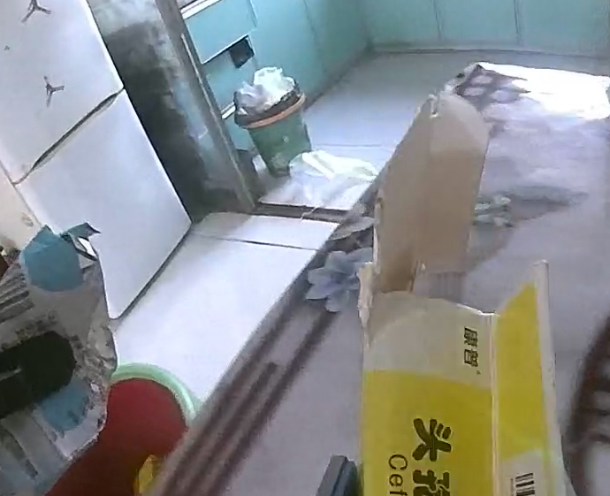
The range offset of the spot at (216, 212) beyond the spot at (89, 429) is 1.91 meters.
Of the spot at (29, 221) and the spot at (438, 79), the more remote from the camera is the spot at (438, 79).
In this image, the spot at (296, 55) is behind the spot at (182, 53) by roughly 0.77 meters.
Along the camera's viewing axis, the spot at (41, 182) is 1.51 meters out.
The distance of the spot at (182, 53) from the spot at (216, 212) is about 0.66 meters.
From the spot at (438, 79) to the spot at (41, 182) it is 1.75 meters.
